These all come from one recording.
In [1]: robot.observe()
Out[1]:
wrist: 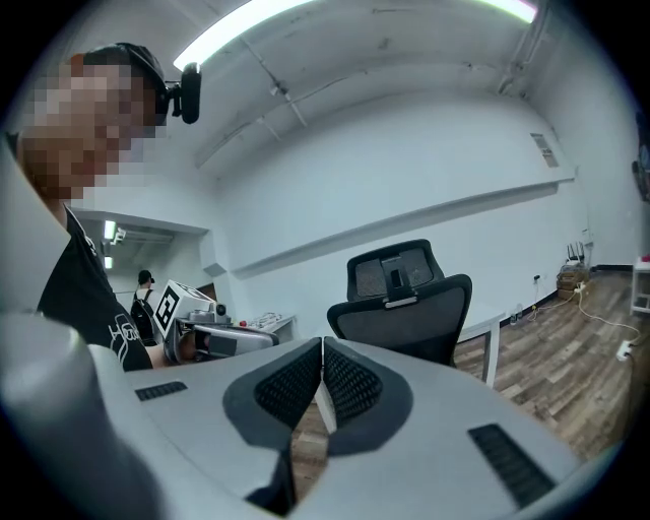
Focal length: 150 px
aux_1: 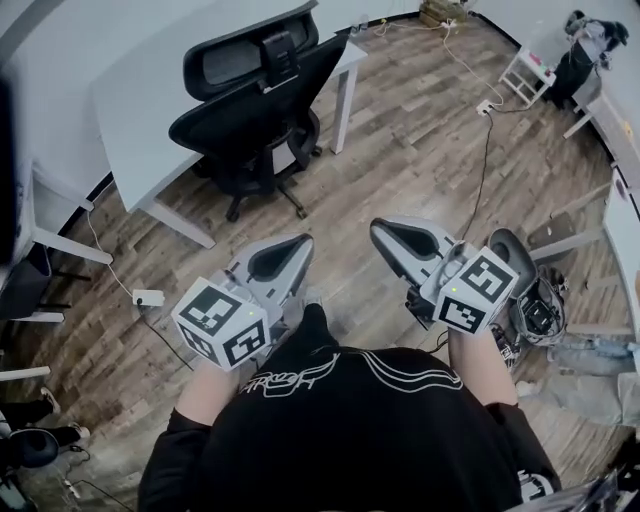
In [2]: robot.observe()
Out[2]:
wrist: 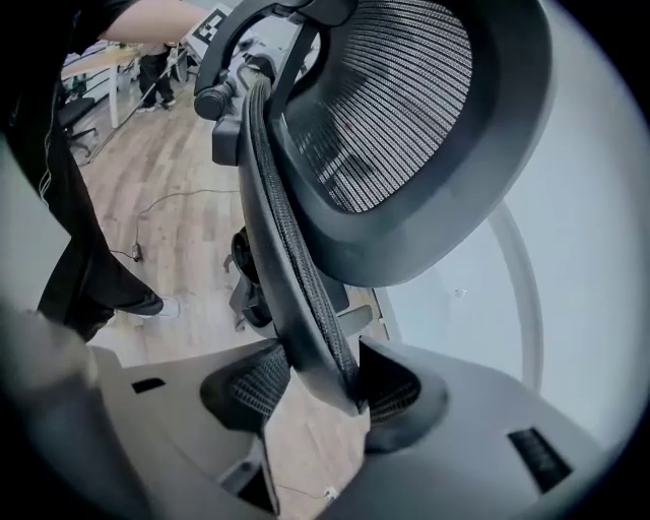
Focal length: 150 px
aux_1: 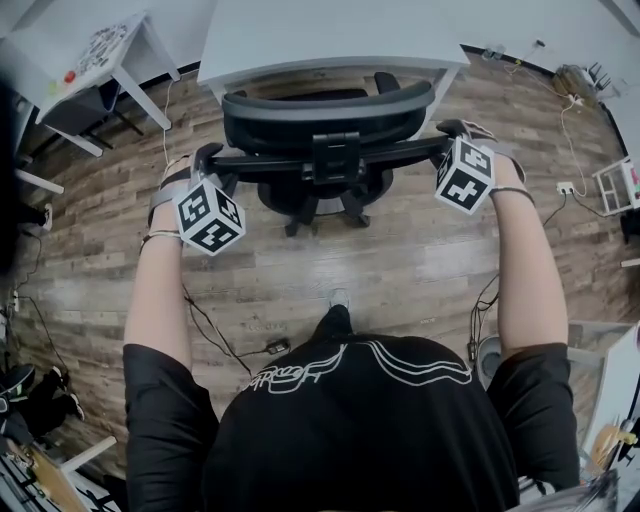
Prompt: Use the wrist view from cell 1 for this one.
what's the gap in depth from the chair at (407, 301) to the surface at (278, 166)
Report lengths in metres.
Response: 1.32

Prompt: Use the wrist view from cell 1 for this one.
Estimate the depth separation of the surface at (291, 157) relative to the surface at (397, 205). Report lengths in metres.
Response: 0.33

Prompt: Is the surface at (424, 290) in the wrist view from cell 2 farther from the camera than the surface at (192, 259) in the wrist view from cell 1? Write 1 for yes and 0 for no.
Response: 0

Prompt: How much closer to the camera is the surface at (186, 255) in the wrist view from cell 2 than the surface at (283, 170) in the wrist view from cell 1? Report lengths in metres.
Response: 0.91

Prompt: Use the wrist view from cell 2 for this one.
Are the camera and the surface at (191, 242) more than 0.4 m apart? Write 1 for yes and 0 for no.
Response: 1

